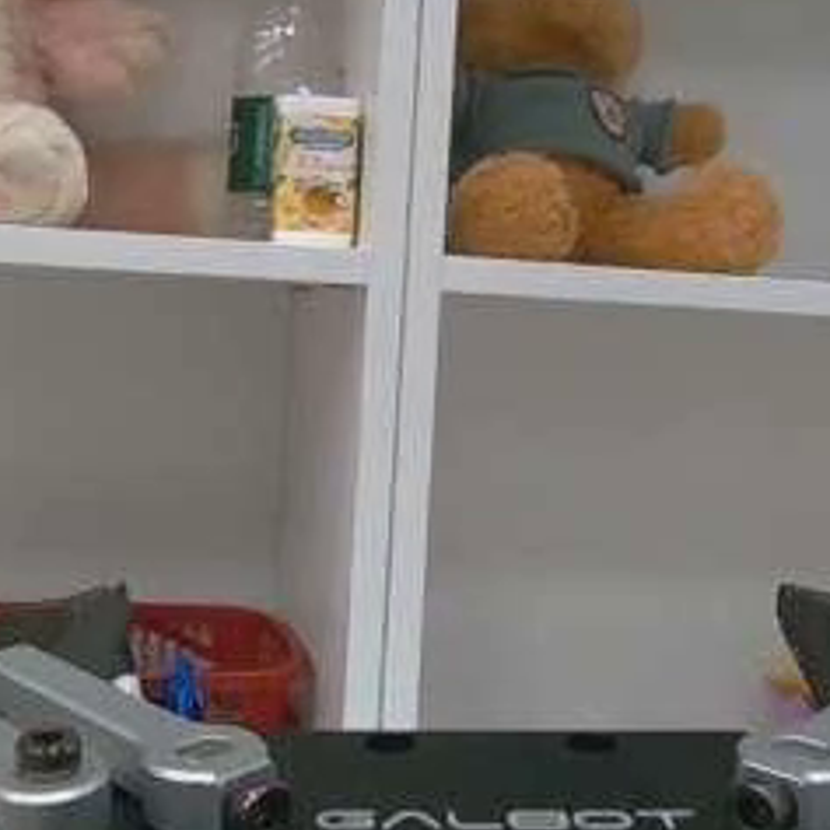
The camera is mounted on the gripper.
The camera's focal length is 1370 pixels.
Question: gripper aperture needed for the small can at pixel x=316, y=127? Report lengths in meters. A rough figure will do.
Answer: approx. 0.04 meters

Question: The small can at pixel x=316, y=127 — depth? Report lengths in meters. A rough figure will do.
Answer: approx. 0.71 meters

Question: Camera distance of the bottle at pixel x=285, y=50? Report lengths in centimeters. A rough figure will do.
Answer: approx. 78 centimeters

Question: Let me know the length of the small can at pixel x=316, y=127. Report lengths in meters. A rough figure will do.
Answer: approx. 0.08 meters

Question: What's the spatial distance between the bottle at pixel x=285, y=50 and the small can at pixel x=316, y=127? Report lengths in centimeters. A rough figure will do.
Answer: approx. 8 centimeters

